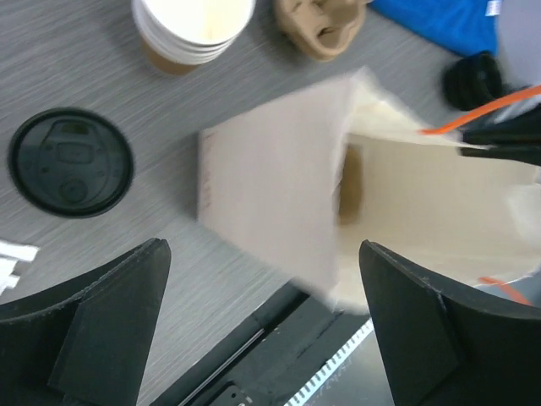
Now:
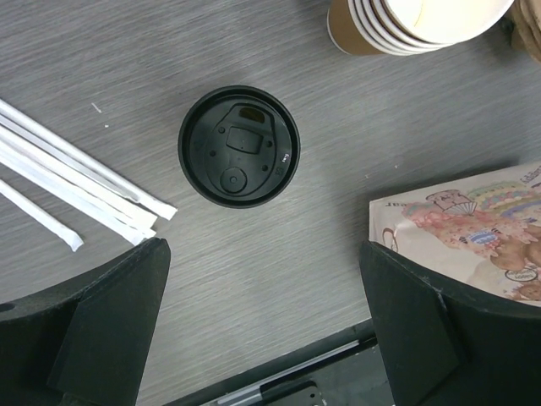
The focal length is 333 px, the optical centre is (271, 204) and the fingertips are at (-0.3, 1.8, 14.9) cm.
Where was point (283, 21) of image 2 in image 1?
[102, 58]
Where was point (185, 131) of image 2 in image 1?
[13, 157]
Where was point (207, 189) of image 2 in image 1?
[50, 205]
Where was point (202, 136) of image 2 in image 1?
[29, 156]
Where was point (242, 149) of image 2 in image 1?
[74, 161]
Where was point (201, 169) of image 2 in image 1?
[37, 186]
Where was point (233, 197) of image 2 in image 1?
[78, 205]
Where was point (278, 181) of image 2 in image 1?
[117, 182]
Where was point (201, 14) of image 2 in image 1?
[19, 60]
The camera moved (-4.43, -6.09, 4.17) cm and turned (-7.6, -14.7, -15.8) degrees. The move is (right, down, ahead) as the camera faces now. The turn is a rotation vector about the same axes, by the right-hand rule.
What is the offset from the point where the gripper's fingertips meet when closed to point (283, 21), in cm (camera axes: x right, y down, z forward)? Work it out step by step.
Match in image 1: (102, 58)
Lens distortion: small
Without the rotation = (102, 58) rotated by (7.6, 14.7, 15.8) degrees = (240, -14)
Parallax in x = 240 - 283 = -43 px
Pixels from centre = 240 - 271 = -31 px
Depth = (focal length · move right - pixels from centre · move ahead) / parallax = (333 · (-4.43) - (-31) · 4.17) / (-43) = (-1475.19 - (-129.27)) / (-43) = -1345.92 / (-43) = 31.3 cm
Right of the camera ≈ 1.2 cm
Down from the camera ≈ -17.4 cm
From the fingertips = (right, down, depth) - fingertips = (1.2, -17.4, 31.3) - (-0.3, 1.8, 14.9) = (1.5, -19.2, 16.4) cm
Is that point where the fingertips would close? no
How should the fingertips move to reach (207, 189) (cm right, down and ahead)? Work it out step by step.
Match in image 1: (50, 205)
Lens distortion: small
Without the rotation = (50, 205) rotated by (7.6, 14.7, 15.8) degrees = (166, 120)
Parallax in y = 120 - 189 = -69 px
Pixels from centre = 120 - 204 = -84 px
Depth = (focal length · move down - pixels from centre · move ahead) / parallax = (333 · (-6.09) - (-84) · 4.17) / (-69) = (-2027.97 - (-350.28)) / (-69) = -1677.69 / (-69) = 24.3 cm
Right of the camera = (x - centre x) · depth / focal length = (207 - 271) · 24.3 / 333 = -4.7 cm
Down from the camera = (y - centre y) · depth / focal length = (189 - 204) · 24.3 / 333 = -1.1 cm
From the fingertips = (right, down, depth) - fingertips = (-4.7, -1.1, 24.3) - (-0.3, 1.8, 14.9) = (-4.4, -2.9, 9.4) cm
Is that point where the fingertips would close? no
